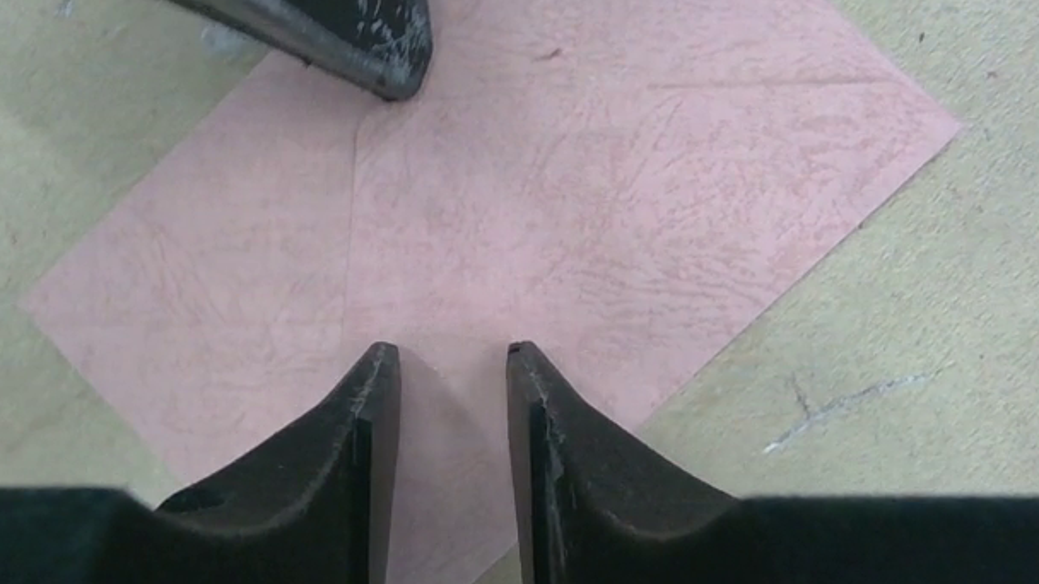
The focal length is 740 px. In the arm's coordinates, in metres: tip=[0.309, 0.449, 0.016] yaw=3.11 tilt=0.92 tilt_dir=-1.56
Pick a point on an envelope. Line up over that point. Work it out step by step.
Envelope: pixel (580, 202)
Where the gripper would land: (453, 409)
Offset right in the picture ≈ 0.026 m
Offset up in the picture ≈ 0.042 m
Picture right, in the arm's axes = (cos(yaw), sin(yaw)) = (cos(3.11), sin(3.11)) = (-1.000, 0.032)
Picture up, in the arm's axes = (-sin(yaw), cos(yaw)) = (-0.032, -1.000)
Move = offset right * picture right + offset up * picture up = 0.026 * (-1.000, 0.032) + 0.042 * (-0.032, -1.000) = (-0.027, -0.041) m
Goal = tip + move = (0.309, 0.449) + (-0.027, -0.041) = (0.282, 0.408) m
Length of the move = sqrt((-0.027)^2 + (-0.041)^2) = 0.049 m
Lined up before the move (within 0.02 m)? 0.049 >= 0.02, so no
